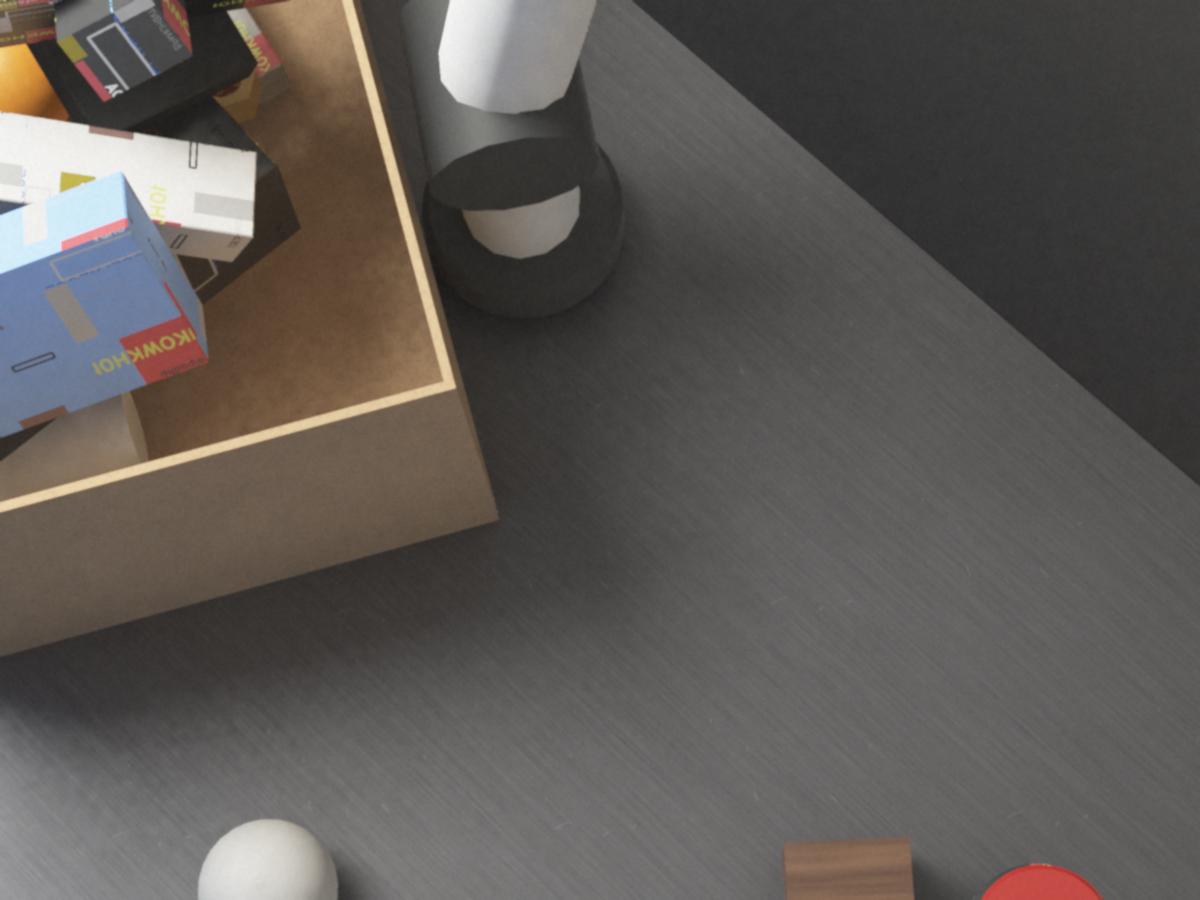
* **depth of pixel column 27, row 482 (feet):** 4.2
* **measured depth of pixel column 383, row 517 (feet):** 4.1
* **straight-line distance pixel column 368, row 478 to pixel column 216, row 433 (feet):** 0.6
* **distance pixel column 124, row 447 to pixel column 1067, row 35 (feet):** 2.4
